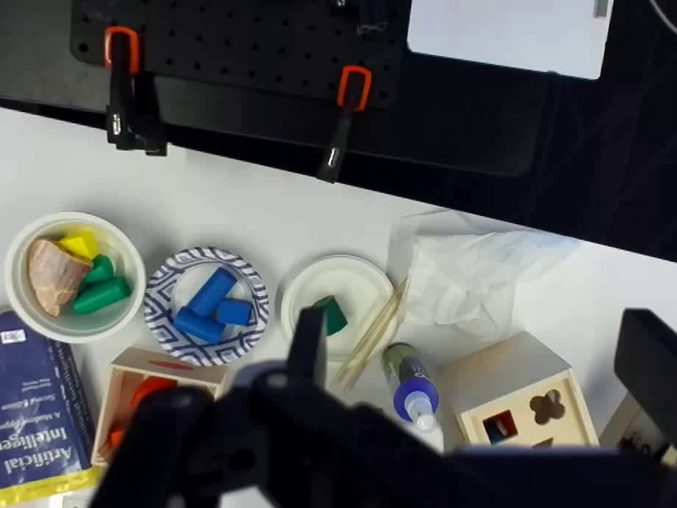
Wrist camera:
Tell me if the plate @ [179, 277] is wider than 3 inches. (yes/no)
Yes
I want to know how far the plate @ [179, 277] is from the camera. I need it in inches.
That's 26.3 inches.
